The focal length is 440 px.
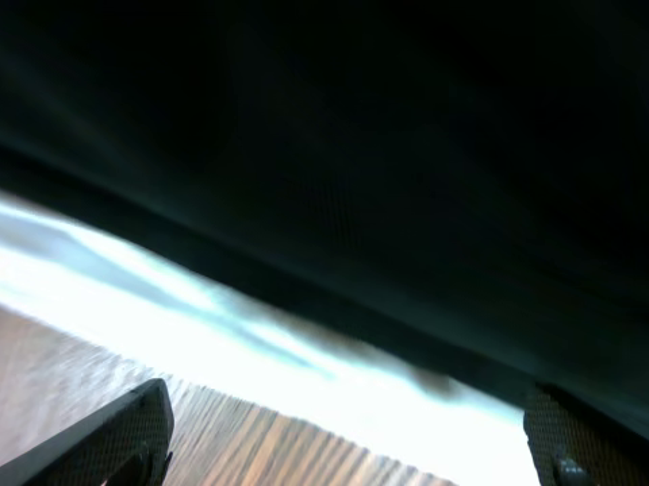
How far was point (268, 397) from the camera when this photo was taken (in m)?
0.13

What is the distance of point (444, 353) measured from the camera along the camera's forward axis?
0.12m

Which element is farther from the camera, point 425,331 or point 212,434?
point 212,434

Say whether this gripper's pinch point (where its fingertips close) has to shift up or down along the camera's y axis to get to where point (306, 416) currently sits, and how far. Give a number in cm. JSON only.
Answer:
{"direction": "down", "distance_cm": 1.9}

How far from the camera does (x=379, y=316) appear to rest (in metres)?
0.12

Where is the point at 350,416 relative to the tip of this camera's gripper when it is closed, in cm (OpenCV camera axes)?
(0.1, 1.8, 3.9)

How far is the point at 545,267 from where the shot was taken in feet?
0.34

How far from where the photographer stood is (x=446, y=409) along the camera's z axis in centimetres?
12.9

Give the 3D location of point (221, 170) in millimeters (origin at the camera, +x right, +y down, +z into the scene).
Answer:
(-24, -17, 104)

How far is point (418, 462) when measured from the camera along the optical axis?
0.458 ft

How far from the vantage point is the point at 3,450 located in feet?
0.50

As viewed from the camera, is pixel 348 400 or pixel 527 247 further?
pixel 348 400

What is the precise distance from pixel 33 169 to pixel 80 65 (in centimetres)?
3.2

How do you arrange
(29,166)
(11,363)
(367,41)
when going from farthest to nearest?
(11,363), (29,166), (367,41)

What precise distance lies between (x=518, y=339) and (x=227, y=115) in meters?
0.09

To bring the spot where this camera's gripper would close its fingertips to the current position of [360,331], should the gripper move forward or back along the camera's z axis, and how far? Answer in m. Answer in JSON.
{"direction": "forward", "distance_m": 0.027}

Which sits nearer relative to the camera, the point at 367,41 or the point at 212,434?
the point at 367,41

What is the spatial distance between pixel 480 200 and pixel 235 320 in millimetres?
71

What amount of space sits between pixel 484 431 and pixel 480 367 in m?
0.02

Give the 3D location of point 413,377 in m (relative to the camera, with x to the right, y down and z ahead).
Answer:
(0.026, 0.039, 0.125)

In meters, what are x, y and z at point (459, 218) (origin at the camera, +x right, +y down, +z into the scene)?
(0.032, -0.006, 0.103)

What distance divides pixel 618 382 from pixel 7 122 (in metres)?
0.16

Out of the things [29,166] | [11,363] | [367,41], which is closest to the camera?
[367,41]

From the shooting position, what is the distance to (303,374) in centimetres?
12.8

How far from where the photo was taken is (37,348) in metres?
0.13

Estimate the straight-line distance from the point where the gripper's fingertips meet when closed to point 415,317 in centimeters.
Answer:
3.0

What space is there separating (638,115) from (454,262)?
5.1 cm
